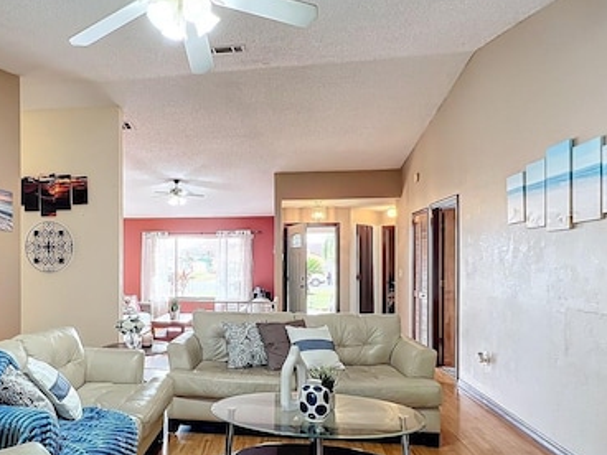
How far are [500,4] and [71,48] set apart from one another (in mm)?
2860

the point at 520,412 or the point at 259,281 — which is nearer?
the point at 520,412

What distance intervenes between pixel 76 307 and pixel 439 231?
4.23 meters

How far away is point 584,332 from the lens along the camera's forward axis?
3.39m

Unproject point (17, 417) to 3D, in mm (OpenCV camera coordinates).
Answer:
(-1126, 750, 1859)

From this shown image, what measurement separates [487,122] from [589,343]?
224 centimetres

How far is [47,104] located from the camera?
16.3ft

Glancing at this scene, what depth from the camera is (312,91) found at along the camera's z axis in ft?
17.5

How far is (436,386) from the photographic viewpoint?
3681 mm

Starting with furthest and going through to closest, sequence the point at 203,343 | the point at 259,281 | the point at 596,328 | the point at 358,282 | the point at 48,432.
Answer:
the point at 259,281, the point at 358,282, the point at 203,343, the point at 596,328, the point at 48,432

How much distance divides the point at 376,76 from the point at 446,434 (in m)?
3.23

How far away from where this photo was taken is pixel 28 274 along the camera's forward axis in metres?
4.93

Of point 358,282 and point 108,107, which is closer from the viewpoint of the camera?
point 108,107

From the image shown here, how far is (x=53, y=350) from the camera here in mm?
3085

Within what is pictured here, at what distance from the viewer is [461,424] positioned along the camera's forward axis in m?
4.20

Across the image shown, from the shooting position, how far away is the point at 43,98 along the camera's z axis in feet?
15.7

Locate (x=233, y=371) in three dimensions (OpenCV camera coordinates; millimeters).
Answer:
(-535, 1080, 3805)

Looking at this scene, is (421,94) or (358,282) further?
(358,282)

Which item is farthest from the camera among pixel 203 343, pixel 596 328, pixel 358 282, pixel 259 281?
pixel 259 281

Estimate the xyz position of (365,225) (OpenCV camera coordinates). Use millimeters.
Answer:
(1015, -23, 9529)

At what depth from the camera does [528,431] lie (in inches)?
155

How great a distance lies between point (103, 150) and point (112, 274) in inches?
49.4

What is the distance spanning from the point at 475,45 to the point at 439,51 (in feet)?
0.84
